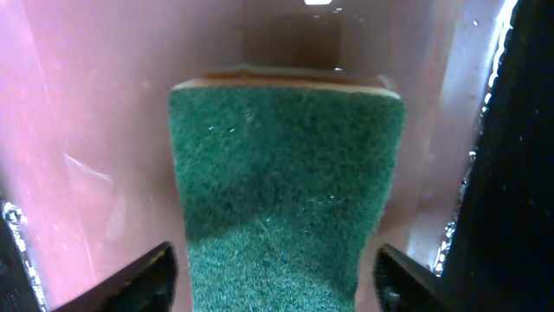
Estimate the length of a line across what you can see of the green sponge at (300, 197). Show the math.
True span ≈ 5.4 cm
Edges: (180, 199), (386, 197)
Span in the image = √((386 − 180)² + (199 − 197)²) = 206 px
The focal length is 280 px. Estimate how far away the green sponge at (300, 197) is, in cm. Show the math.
Depth = focal length × true span ÷ span in the image = 280 × 5.4 ÷ 206 = 7.3 cm
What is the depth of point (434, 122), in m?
0.09
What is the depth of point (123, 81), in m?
0.09
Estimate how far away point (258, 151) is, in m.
0.07
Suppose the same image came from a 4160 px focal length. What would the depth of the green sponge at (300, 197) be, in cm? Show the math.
Depth = focal length × true span ÷ span in the image = 4160 × 5.4 ÷ 206 = 109.0 cm
